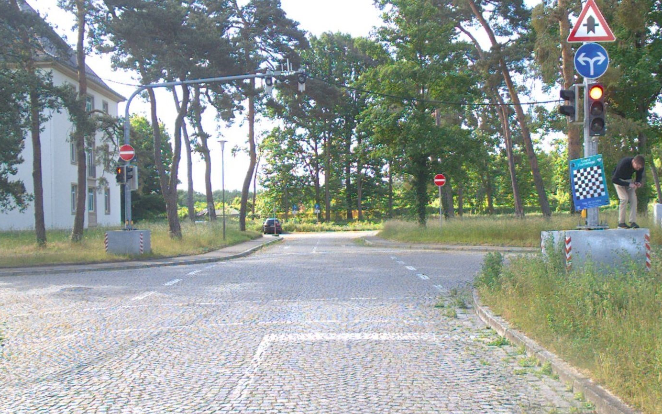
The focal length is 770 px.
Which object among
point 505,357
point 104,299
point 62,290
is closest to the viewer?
point 505,357

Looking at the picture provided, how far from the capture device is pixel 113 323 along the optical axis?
12.1 m

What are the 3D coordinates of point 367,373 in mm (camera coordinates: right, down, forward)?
(351, 1540, 7506)

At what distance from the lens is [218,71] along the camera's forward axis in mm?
33018

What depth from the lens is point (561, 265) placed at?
11.6m

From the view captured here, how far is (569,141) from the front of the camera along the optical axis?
3688 centimetres

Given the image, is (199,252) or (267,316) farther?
(199,252)

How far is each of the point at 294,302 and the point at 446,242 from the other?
2458 centimetres

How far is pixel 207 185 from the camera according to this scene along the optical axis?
2593 inches

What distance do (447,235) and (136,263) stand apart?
16.5 meters

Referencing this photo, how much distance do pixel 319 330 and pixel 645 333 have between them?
4209 millimetres

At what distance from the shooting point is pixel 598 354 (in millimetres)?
7398

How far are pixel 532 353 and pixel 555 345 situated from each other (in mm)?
332

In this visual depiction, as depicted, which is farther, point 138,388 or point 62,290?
point 62,290

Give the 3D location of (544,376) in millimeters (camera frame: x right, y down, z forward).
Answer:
(2115, 1601, 7588)

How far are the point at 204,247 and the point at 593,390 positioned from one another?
30375mm

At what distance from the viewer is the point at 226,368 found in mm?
7964

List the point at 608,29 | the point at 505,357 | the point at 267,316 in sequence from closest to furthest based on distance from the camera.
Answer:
the point at 505,357
the point at 267,316
the point at 608,29

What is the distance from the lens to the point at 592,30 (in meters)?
13.2

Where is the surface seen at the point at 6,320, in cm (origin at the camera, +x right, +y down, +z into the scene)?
(-561, 188, 1349)

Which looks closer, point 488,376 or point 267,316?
point 488,376

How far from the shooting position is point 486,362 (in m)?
8.12

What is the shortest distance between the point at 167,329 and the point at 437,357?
4.41 m
